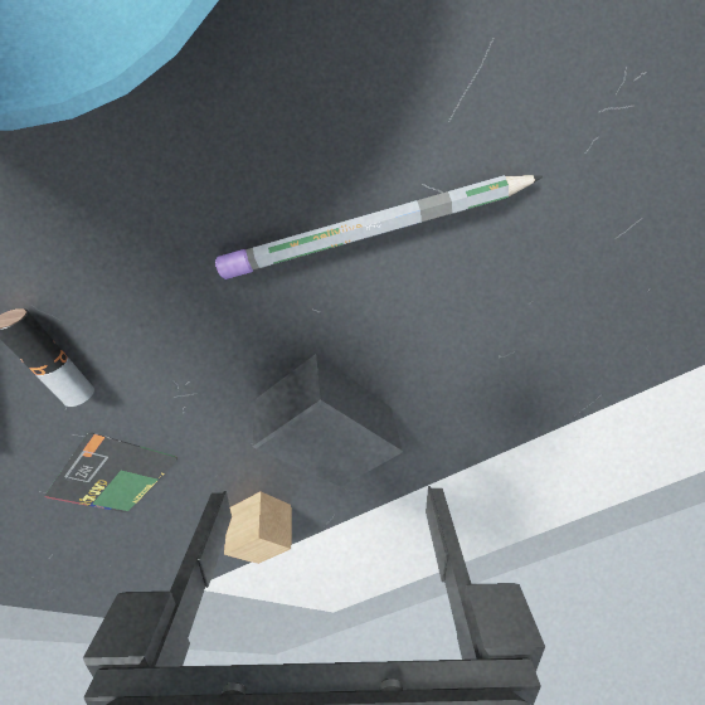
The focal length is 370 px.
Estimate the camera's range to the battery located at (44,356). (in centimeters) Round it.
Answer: 16
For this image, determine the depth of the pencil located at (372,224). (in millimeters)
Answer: 147
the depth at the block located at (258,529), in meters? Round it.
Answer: 0.27
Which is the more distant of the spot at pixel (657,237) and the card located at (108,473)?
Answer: card located at (108,473)
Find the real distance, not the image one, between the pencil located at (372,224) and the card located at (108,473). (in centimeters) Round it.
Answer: 24
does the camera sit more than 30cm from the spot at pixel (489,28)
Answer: No
